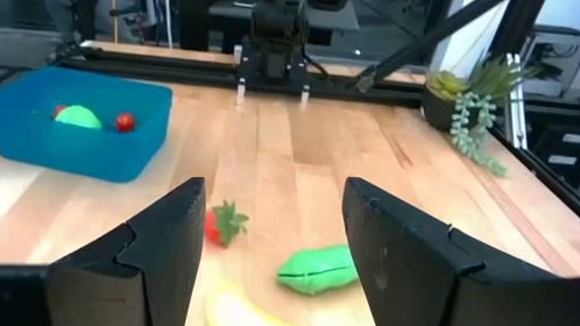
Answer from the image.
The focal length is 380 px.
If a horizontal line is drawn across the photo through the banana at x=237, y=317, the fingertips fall above it.
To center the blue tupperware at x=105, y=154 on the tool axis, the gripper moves 15.1 cm to the left and 10.1 cm down.
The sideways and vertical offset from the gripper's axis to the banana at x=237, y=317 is 1.4 cm to the left and 15.0 cm down.
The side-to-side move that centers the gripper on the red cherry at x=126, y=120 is 16.0 cm to the left.
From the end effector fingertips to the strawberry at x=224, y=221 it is 23.4 cm.
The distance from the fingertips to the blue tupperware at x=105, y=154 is 31.4 cm.
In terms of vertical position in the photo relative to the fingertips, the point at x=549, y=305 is further down.
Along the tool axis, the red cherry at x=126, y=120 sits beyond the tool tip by 36.0 cm.
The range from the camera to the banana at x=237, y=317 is 25.2 cm.
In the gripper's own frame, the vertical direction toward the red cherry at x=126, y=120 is down.
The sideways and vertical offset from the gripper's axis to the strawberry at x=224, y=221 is 2.7 cm to the left and 13.6 cm down.
